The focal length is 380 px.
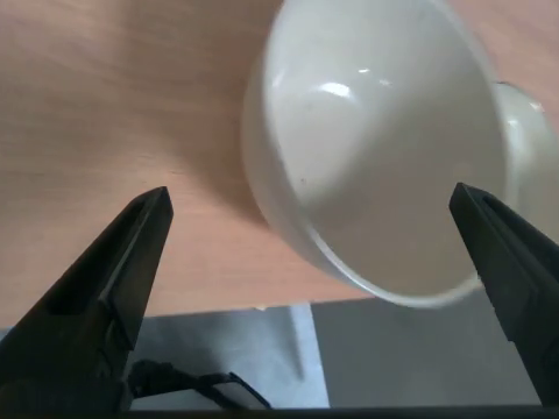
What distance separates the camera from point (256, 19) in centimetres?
19.3

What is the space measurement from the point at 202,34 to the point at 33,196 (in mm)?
101

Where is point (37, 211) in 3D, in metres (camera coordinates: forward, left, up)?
(0.128, 0.081, -0.001)

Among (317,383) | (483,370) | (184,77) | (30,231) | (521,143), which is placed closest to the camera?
(30,231)

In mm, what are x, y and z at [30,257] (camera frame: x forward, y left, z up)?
(124, 81, -16)

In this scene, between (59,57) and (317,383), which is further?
(317,383)

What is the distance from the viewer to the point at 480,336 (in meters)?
0.574

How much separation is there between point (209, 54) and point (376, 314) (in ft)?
2.292

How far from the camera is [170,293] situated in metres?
0.147

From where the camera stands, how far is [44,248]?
0.127m

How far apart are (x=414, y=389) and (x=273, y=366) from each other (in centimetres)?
41.7

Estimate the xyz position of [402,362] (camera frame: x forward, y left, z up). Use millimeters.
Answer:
(720, -236, -294)

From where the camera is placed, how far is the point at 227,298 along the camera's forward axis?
15.8 cm

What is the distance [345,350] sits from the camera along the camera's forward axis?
869mm

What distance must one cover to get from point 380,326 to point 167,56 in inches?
28.22

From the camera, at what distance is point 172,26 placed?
16.7 cm

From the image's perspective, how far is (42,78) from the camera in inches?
5.36

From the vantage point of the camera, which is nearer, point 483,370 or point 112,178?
point 112,178

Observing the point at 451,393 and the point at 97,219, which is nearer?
the point at 97,219

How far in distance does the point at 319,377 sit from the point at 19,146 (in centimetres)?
109.8

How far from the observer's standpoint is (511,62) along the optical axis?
34.0 cm

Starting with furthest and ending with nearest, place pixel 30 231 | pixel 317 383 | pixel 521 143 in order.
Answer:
pixel 317 383, pixel 521 143, pixel 30 231
